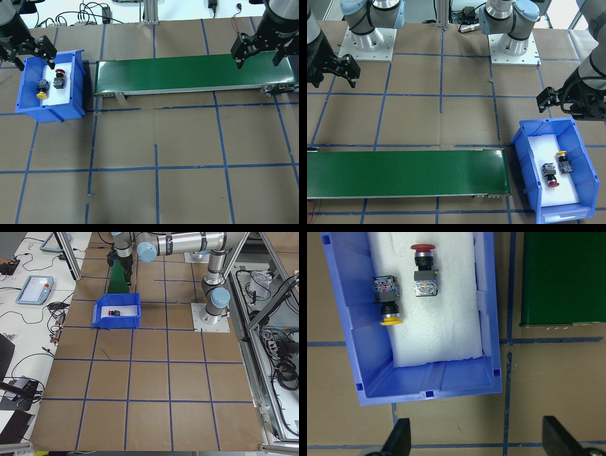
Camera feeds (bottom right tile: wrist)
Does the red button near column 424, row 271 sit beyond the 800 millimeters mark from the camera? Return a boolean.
false
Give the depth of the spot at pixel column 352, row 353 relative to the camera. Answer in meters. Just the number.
0.292
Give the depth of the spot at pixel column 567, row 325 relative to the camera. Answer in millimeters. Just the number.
357
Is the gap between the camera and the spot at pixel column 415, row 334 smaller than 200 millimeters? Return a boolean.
false
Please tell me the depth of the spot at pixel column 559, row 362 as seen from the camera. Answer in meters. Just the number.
0.440
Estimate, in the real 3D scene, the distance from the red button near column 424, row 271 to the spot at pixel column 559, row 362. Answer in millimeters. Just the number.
317
